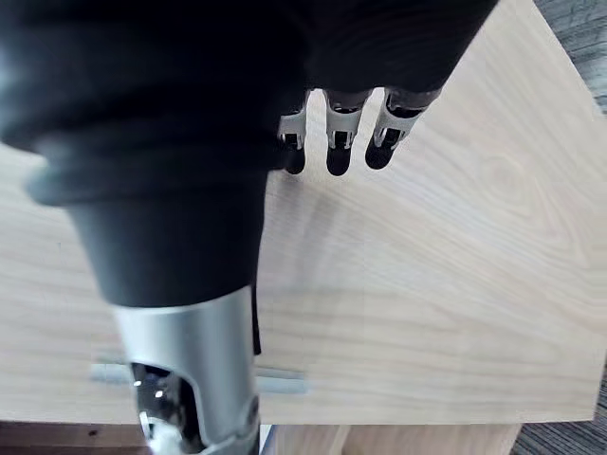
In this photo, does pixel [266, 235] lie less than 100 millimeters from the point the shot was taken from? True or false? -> False
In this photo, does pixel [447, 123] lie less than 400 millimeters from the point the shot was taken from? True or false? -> True
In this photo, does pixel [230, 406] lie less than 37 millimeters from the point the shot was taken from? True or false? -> False
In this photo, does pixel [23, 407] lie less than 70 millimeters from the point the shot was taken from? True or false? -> False
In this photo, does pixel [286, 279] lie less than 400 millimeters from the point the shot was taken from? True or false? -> True
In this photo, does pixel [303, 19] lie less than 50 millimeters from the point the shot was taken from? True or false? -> False
